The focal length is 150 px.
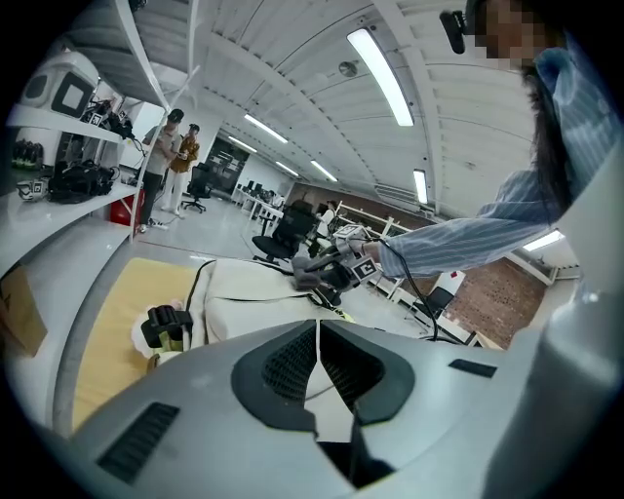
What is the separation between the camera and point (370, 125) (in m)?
2.06

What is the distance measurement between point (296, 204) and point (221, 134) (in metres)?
4.85

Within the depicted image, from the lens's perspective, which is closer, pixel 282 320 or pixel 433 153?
pixel 282 320

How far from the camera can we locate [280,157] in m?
4.70

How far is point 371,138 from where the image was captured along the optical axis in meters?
2.41

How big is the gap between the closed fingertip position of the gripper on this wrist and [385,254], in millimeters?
267

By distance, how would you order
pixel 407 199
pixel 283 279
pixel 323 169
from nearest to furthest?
pixel 283 279 < pixel 407 199 < pixel 323 169

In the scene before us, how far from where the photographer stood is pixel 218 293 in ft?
0.66

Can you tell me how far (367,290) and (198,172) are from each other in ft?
16.91

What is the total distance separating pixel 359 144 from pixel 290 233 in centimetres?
258.1

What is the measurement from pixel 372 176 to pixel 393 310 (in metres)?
3.59

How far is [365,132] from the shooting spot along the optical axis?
7.587ft

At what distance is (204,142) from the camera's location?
3419 millimetres

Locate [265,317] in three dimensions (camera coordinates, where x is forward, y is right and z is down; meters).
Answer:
(0.213, -0.079, 0.108)

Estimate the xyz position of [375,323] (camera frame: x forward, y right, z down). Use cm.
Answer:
(215.3, 96.9, 121.0)

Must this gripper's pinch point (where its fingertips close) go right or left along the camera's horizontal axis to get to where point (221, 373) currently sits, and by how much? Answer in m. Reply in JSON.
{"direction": "left", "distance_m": 0.049}

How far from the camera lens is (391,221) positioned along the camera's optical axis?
3.98 meters

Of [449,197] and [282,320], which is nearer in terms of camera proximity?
[282,320]

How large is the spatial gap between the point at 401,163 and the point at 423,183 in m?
0.76

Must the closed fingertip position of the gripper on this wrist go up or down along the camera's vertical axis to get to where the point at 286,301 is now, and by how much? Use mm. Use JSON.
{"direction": "down", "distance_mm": 52}

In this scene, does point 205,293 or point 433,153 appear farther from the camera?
point 433,153

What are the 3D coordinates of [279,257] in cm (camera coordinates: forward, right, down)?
(178.2, -45.3, 11.1)

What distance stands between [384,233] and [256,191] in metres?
4.13

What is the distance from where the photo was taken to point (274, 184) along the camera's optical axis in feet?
15.35

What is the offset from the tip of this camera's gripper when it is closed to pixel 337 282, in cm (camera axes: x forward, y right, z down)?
(27.0, 4.9, 3.5)

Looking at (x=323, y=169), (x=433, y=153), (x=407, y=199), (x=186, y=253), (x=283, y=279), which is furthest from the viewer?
(x=323, y=169)

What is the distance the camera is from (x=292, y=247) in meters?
2.05
